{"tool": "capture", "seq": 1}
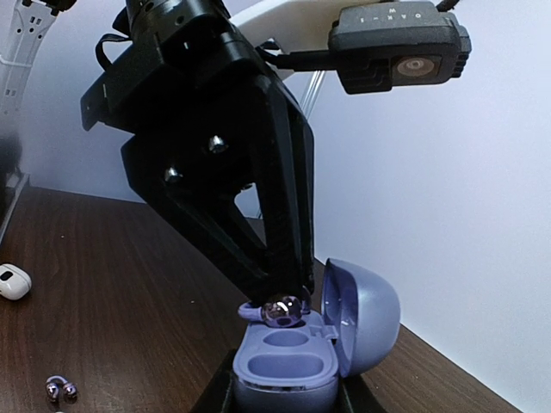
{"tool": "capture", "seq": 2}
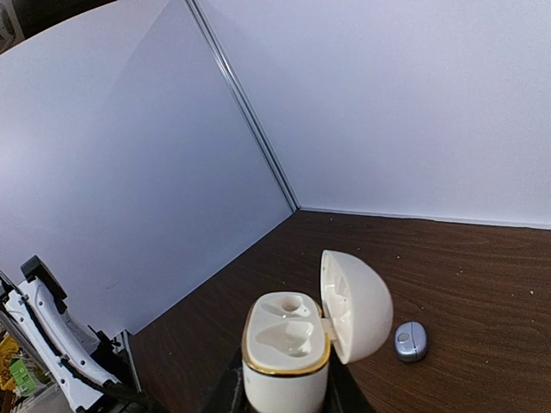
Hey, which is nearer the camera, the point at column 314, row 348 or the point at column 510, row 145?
the point at column 314, row 348

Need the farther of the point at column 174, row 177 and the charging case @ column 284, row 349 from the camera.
the point at column 174, row 177

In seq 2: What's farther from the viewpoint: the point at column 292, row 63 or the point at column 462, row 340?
the point at column 292, row 63

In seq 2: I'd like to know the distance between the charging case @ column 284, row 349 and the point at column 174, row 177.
approximately 0.844 m

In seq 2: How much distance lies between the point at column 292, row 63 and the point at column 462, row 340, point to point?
approximately 0.713 m

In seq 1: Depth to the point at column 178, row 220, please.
approximately 0.101 m

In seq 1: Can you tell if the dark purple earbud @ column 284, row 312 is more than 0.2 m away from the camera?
no

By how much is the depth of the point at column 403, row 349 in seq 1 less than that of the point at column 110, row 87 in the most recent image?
0.248 m

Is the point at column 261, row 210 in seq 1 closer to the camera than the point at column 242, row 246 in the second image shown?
yes

